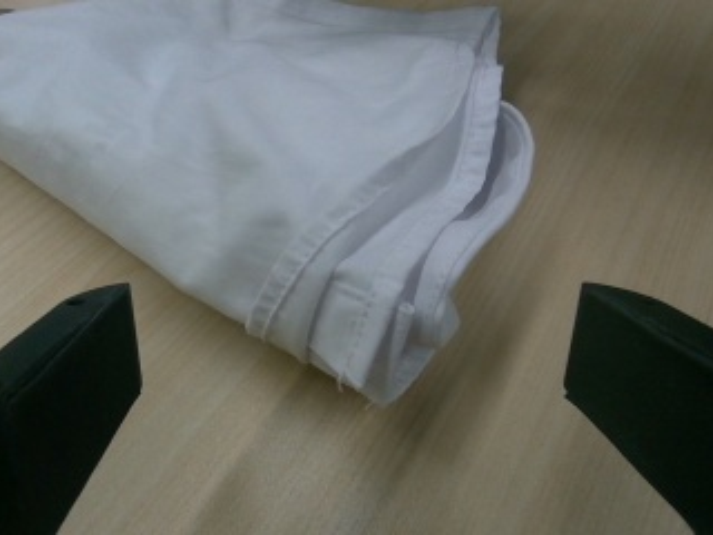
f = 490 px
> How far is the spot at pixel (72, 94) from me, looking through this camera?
roughly 16.2 cm
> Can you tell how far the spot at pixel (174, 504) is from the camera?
roughly 12.1 cm
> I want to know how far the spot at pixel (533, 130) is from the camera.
roughly 21.6 cm
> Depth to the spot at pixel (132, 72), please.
roughly 17.3 cm
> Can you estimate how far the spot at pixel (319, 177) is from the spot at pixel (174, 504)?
roughly 9.3 cm
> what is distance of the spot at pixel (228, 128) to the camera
roughly 14.1 cm
